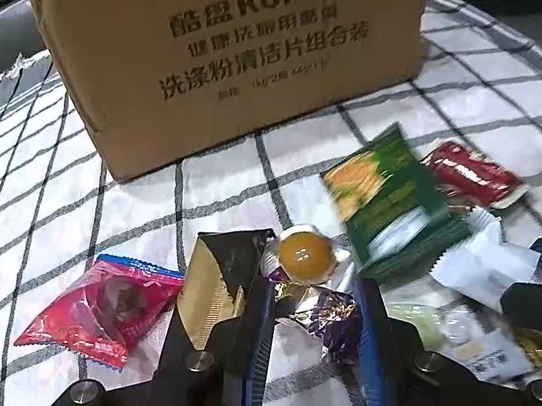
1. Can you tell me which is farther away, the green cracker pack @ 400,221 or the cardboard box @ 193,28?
The cardboard box sits farther back.
